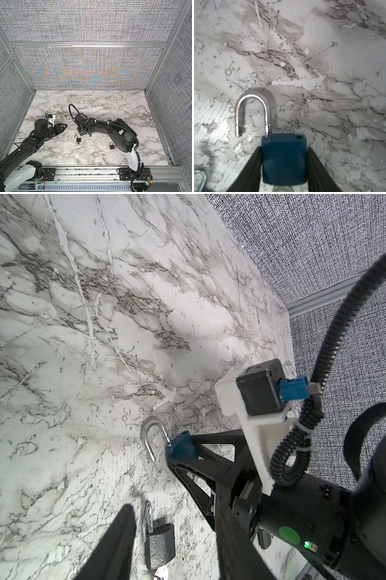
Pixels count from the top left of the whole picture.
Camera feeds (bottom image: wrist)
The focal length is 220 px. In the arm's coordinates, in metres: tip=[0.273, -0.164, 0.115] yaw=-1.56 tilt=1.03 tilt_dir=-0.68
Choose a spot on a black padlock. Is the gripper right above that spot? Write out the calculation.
Black padlock: at (159, 543)
Spot straight below the gripper: (67, 489)
Offset right in the image ≈ 0.086 m
Offset up in the image ≈ -0.053 m
Image right, in the arm's axes = (cos(yaw), sin(yaw)) = (cos(-1.56), sin(-1.56)) = (0.011, -1.000)
Image up, in the arm's axes = (-sin(yaw), cos(yaw)) = (1.000, 0.011)
Move = offset right × image right + offset up × image up = 0.086 × (0.011, -1.000) + (-0.053) × (1.000, 0.011) = (-0.052, -0.087) m
New position = tip + move = (0.273, -0.164) + (-0.052, -0.087) = (0.221, -0.251) m
Distance to move = √((-0.052)² + (-0.087)²) = 0.101 m
Lined up (within 0.02 m)? 0.101 ≥ 0.02, so no
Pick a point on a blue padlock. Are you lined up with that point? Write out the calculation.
Blue padlock: at (182, 444)
Spot straight below the gripper: (67, 489)
Offset right in the image ≈ 0.116 m
Offset up in the image ≈ 0.034 m
Image right, in the arm's axes = (cos(yaw), sin(yaw)) = (cos(-1.56), sin(-1.56)) = (0.011, -1.000)
Image up, in the arm's axes = (-sin(yaw), cos(yaw)) = (1.000, 0.011)
Move = offset right × image right + offset up × image up = 0.116 × (0.011, -1.000) + 0.034 × (1.000, 0.011) = (0.035, -0.116) m
New position = tip + move = (0.273, -0.164) + (0.035, -0.116) = (0.308, -0.280) m
Distance to move = √(0.035² + (-0.116)²) = 0.121 m
Lined up (within 0.02 m)? 0.121 ≥ 0.02, so no
